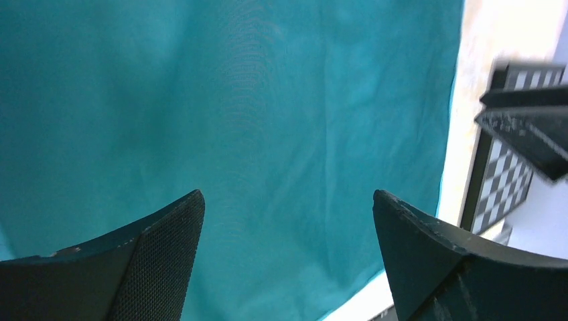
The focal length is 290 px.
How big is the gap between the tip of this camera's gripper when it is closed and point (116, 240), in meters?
0.08

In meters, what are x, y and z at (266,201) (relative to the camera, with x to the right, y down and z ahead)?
(-0.019, 0.035, 0.250)

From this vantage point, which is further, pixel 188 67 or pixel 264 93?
pixel 264 93

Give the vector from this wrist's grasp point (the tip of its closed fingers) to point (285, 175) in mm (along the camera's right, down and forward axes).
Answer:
(-3, -6, 105)

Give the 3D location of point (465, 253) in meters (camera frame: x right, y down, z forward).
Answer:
(0.045, 0.024, 0.073)

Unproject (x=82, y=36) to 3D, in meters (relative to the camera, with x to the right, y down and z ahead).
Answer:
(-0.108, -0.065, 0.149)

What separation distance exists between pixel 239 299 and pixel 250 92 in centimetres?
18.4

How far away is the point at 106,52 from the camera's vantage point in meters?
0.16

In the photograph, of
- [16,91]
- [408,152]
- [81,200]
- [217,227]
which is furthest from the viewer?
[408,152]

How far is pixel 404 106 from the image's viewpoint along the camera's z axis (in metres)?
0.33

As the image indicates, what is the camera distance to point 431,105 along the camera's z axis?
0.36m

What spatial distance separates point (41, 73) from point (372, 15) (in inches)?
9.97

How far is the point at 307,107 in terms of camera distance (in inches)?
9.80

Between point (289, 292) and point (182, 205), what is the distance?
0.22 meters

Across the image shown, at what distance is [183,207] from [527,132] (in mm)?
275

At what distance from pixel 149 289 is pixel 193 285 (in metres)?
0.15

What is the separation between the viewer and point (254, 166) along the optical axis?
23.3cm

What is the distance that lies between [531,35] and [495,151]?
214 millimetres

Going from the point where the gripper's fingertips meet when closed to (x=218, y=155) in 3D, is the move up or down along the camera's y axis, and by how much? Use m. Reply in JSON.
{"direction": "up", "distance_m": 0.023}

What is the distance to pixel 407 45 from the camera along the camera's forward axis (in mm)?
307

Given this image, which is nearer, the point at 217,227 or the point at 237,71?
the point at 237,71

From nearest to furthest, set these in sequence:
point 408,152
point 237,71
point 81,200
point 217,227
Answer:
1. point 81,200
2. point 237,71
3. point 217,227
4. point 408,152

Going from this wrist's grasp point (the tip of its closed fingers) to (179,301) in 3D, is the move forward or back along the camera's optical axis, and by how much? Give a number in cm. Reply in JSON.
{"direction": "back", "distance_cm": 3.4}

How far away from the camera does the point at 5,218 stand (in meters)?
0.15

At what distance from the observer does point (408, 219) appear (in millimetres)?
105

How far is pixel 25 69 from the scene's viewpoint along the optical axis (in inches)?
5.50

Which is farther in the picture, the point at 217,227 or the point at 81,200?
the point at 217,227
